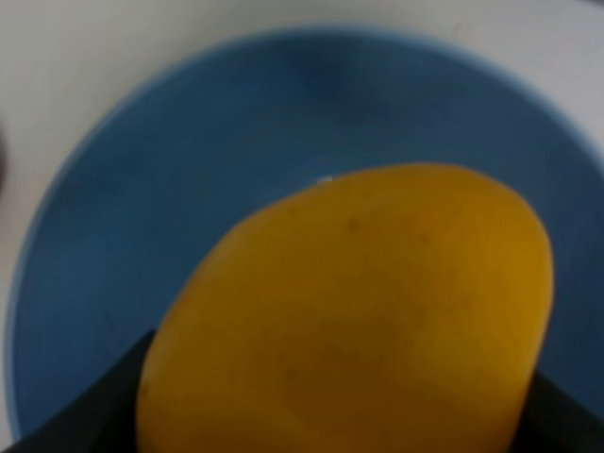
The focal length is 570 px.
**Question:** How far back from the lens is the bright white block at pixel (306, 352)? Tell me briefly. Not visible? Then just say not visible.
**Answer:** not visible

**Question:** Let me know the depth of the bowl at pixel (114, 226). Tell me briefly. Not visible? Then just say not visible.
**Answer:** It's about 23.4cm away.

